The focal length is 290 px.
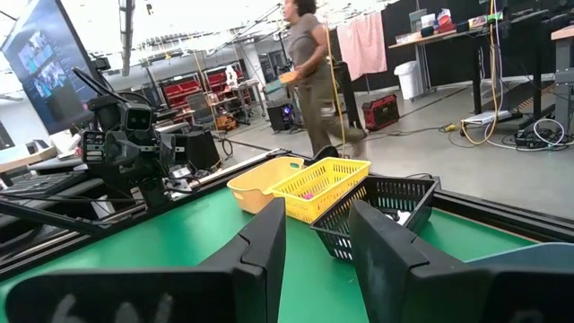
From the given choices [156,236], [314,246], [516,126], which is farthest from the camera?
[516,126]

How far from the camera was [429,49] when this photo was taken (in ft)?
13.962

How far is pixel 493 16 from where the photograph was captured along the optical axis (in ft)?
8.347

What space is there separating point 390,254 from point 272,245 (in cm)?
2.9

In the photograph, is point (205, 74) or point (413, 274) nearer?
point (413, 274)

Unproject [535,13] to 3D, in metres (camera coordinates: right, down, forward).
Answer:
(1.972, -1.180, 2.301)

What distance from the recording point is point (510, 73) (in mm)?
3214

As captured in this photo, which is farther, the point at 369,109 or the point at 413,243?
the point at 369,109

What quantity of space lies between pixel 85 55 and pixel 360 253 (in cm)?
125.4

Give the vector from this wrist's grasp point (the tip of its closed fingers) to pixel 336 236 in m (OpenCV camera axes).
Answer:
(0.046, 0.068, 0.229)

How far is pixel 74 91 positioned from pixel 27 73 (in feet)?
1.849

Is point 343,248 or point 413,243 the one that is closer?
point 413,243

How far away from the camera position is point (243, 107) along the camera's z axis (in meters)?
4.736

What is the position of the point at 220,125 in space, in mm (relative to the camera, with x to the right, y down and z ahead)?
(-1087, -589, 4654)

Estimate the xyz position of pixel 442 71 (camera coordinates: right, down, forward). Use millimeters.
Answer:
(2289, -1346, 4293)

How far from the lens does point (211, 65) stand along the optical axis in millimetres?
4669

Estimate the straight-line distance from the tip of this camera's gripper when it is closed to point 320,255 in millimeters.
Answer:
295

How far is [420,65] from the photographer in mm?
4376

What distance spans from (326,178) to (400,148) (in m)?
2.318

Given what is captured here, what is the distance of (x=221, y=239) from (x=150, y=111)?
279 millimetres

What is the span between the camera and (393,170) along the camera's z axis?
7.605 ft

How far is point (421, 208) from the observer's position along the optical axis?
36.7 centimetres

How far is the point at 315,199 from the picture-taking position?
0.433m

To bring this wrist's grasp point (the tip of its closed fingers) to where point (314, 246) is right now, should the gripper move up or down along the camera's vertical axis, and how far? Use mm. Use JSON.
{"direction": "down", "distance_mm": 97}

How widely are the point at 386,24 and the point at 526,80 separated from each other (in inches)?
76.59

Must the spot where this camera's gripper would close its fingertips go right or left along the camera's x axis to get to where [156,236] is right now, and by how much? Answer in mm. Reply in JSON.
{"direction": "left", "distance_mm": 283}

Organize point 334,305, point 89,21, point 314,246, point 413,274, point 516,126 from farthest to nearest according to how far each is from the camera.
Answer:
point 89,21, point 516,126, point 314,246, point 334,305, point 413,274
